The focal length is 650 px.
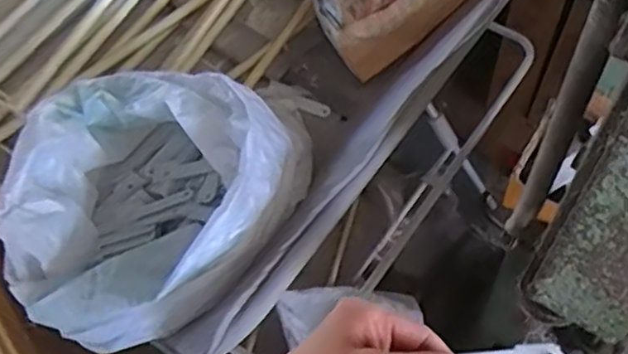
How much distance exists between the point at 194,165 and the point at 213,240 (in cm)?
21.4

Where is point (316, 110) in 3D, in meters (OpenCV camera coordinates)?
(0.006, -0.090, 0.888)

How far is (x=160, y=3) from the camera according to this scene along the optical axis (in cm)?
96.5

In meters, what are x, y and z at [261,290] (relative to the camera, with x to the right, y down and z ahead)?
(-0.047, 0.104, 0.608)

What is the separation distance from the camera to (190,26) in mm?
952

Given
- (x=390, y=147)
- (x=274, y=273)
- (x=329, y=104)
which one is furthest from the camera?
(x=329, y=104)

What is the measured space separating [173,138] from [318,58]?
23.2 centimetres

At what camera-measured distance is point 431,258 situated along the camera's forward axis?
1.57 meters

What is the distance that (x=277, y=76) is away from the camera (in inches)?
36.07

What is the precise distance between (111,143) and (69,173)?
0.06m

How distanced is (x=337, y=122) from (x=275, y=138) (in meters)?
0.21

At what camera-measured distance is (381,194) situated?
1417mm

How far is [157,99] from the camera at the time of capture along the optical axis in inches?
26.86

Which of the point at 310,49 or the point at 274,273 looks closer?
the point at 274,273

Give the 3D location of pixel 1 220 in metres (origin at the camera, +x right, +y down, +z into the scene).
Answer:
(-0.304, 0.043, 0.694)

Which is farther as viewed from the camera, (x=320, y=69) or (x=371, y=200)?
(x=371, y=200)

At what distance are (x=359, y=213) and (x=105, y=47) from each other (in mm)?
677

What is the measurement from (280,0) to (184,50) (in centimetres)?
18.0

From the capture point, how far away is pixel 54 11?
3.073 feet

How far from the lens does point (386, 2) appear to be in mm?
814

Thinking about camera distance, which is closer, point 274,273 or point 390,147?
point 274,273

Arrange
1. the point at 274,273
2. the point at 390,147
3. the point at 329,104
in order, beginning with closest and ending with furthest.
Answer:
the point at 274,273 < the point at 390,147 < the point at 329,104

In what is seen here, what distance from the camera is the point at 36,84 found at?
885mm
